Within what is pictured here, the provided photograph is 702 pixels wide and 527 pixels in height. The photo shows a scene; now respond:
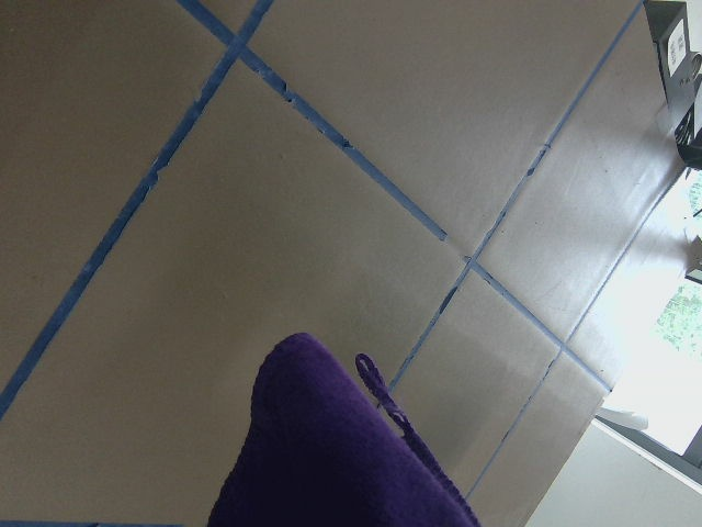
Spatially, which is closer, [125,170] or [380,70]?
[125,170]

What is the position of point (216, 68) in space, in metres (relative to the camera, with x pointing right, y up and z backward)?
(-0.094, 0.138, -0.355)

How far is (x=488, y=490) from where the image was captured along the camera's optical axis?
3.225 feet

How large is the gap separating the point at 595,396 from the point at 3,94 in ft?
4.02

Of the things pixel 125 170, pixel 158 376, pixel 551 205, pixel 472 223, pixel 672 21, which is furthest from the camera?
pixel 672 21

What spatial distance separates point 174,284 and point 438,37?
1.046 ft

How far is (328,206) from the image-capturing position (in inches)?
18.31

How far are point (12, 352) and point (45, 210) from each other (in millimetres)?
103

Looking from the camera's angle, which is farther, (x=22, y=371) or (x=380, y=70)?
(x=380, y=70)

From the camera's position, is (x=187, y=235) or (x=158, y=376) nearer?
(x=187, y=235)

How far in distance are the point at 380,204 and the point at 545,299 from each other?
1.418ft

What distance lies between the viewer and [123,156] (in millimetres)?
340

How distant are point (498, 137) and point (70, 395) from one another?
1.604 feet

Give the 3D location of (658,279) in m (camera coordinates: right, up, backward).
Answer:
(0.675, -0.029, -1.120)

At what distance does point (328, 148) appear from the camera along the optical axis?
1.443 ft

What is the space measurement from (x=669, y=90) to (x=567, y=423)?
69.5 centimetres

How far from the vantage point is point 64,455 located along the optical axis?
1.306ft

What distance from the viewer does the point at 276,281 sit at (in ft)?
1.52

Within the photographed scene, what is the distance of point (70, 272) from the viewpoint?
348mm

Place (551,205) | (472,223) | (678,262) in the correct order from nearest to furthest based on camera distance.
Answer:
(472,223) < (551,205) < (678,262)

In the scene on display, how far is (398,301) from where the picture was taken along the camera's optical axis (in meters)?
0.58

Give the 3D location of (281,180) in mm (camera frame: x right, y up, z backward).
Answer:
(-58, 71, -423)

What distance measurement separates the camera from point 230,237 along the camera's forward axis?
0.42 metres
